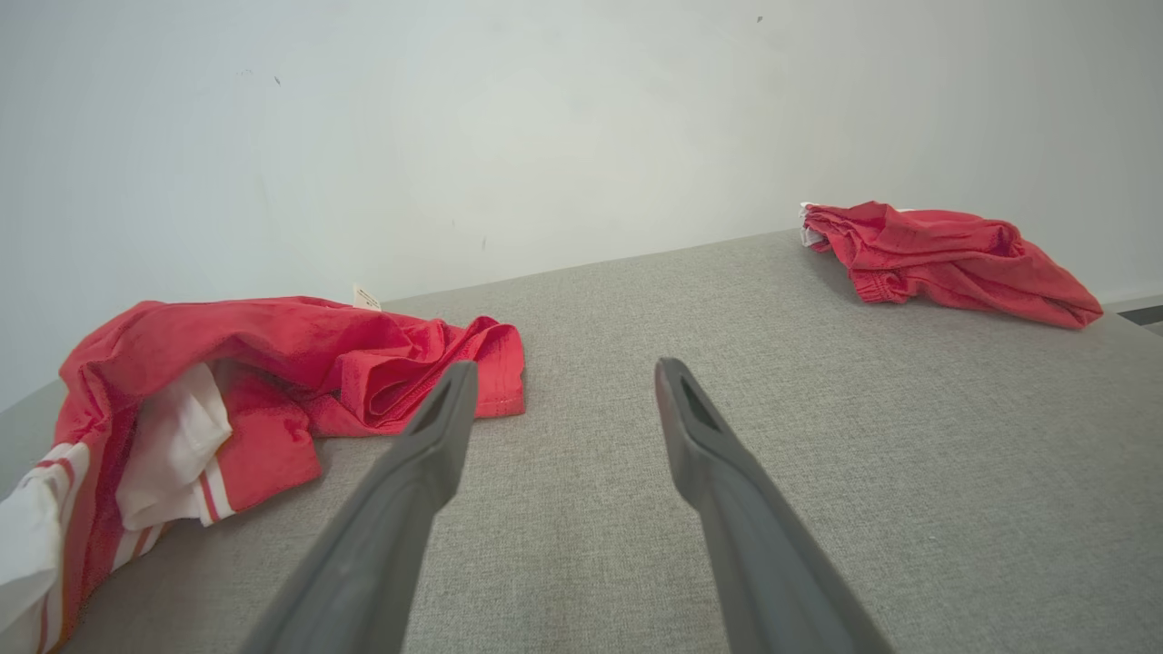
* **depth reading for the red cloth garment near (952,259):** 27.1cm
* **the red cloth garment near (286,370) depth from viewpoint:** 26.5cm
